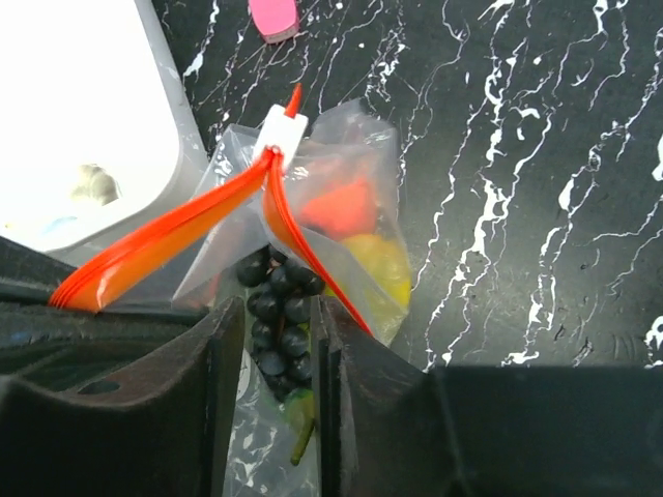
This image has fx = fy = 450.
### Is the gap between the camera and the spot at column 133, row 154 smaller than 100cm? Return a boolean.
true

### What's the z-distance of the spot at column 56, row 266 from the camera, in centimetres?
11.1

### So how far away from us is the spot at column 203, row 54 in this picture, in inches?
17.7

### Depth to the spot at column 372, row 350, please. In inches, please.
3.8

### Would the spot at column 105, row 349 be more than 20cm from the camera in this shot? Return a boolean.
false

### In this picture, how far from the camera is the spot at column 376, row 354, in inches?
3.7

